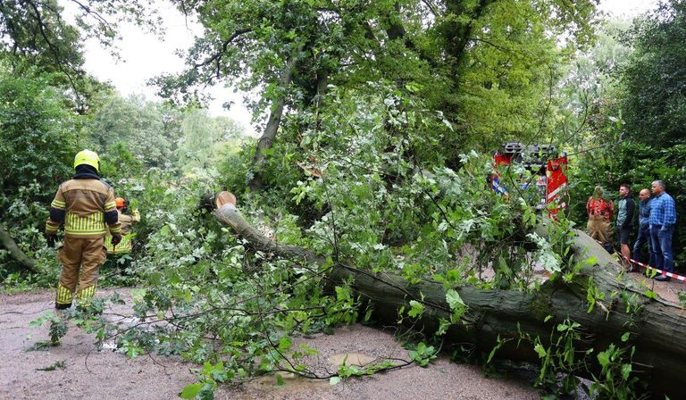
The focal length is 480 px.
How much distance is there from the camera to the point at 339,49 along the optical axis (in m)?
10.2

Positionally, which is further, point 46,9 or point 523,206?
point 46,9

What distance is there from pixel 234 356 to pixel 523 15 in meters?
12.9

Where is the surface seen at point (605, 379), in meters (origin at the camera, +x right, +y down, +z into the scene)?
(1.49, 1.02, 2.76)

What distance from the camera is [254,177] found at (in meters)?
9.51

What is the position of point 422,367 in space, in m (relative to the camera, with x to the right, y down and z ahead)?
(0.54, 1.15, 3.31)

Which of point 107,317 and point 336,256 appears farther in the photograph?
point 107,317

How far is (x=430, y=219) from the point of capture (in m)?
4.41

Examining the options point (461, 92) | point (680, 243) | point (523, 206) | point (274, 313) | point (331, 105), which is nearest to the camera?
point (523, 206)

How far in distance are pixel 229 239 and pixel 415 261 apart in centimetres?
182

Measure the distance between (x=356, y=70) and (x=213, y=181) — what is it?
6.64 meters

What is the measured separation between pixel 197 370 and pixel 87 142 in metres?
9.50

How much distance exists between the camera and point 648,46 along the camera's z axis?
551 inches

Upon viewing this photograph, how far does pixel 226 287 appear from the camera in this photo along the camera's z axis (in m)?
4.10

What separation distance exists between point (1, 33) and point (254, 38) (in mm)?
6539

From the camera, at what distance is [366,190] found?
429cm

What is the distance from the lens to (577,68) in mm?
3350

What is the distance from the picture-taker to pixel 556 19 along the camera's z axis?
1500 centimetres

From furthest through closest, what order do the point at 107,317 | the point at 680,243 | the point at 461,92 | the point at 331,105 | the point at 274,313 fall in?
the point at 461,92, the point at 680,243, the point at 331,105, the point at 107,317, the point at 274,313

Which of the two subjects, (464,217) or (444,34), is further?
(444,34)

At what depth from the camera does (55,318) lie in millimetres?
3627

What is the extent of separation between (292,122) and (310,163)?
280 centimetres

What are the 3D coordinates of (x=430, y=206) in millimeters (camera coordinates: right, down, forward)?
(744, 57, 4133)
